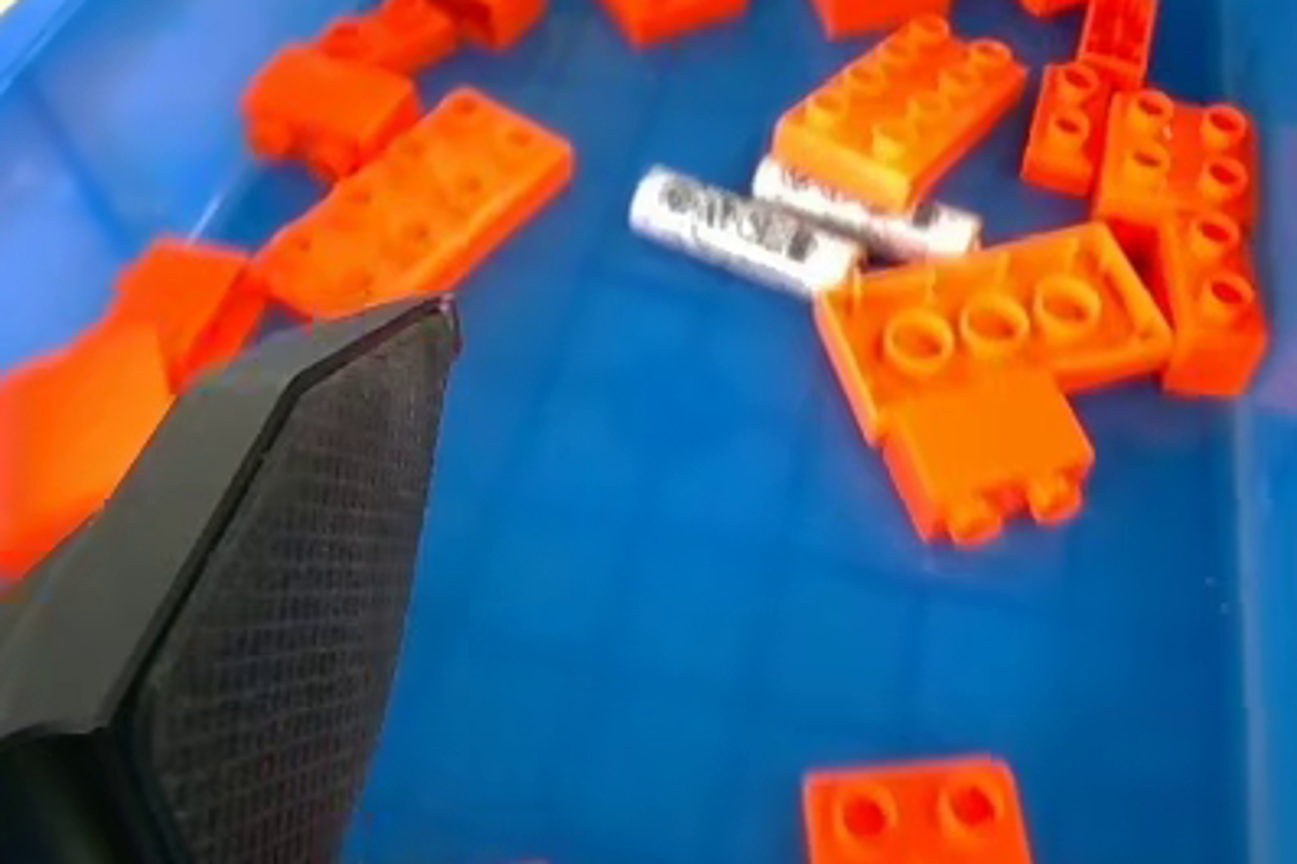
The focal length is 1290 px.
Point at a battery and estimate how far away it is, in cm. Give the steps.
Pixel: (685, 213)
Endpoints: (633, 197), (852, 273)
Size in the image = √((852 - 633)² + (273 - 197)²) = 232 px
Actual size ≈ 4.5 cm
Distance = focal length × actual size / size in the image = 1290 × 4.5 / 232 = 25.0 cm
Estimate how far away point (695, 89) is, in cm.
28.3
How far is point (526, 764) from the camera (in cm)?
18.9
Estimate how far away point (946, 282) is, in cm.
23.5
